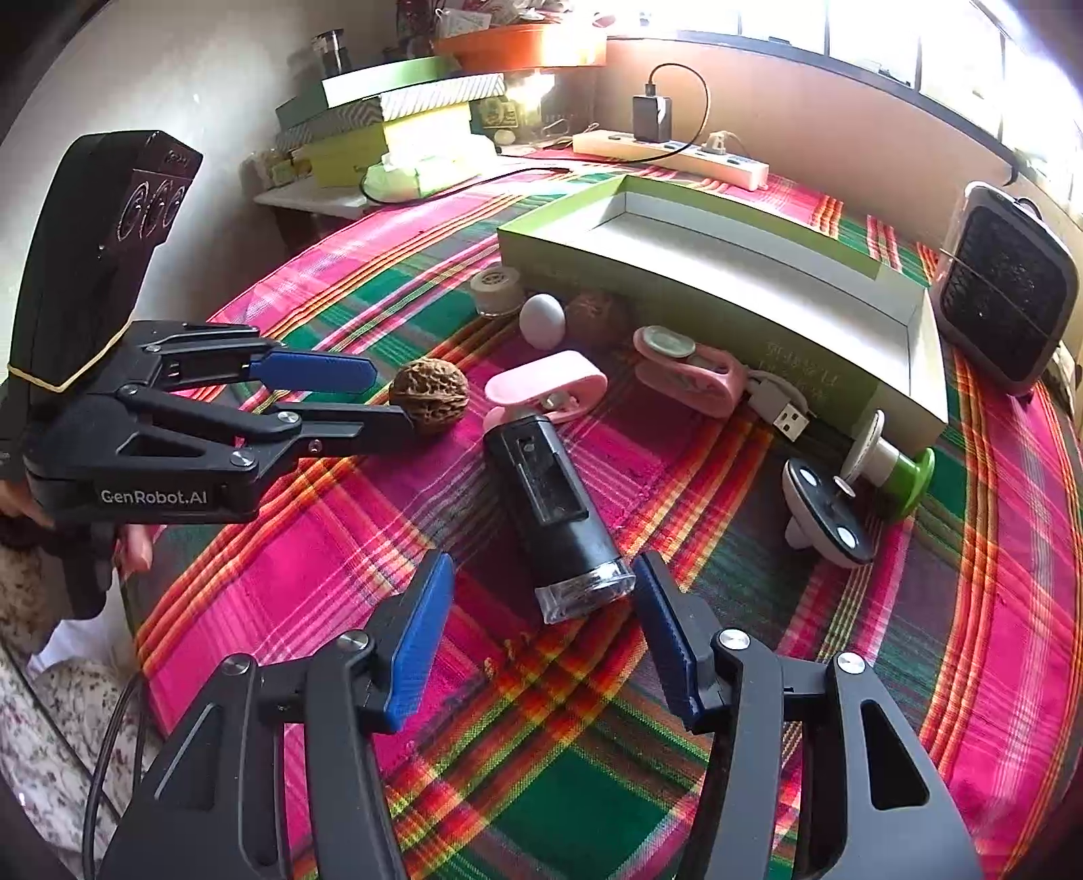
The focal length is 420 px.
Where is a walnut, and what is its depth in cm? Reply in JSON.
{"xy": [430, 389], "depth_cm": 15.3}
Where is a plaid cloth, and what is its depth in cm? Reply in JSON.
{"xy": [543, 756], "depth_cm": 9.4}
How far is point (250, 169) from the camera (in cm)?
66.3
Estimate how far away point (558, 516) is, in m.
0.12
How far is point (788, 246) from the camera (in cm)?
22.2
